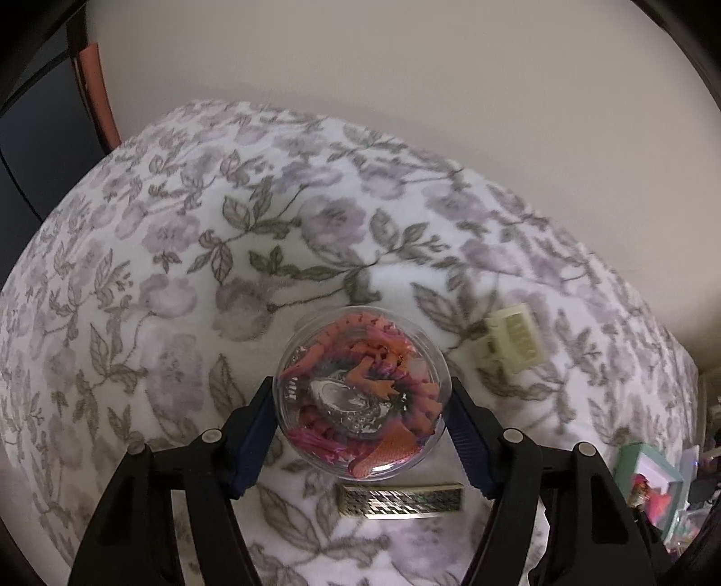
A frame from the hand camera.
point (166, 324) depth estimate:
18 cm
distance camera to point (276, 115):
34 cm
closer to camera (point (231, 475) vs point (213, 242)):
point (231, 475)
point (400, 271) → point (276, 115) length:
34 cm
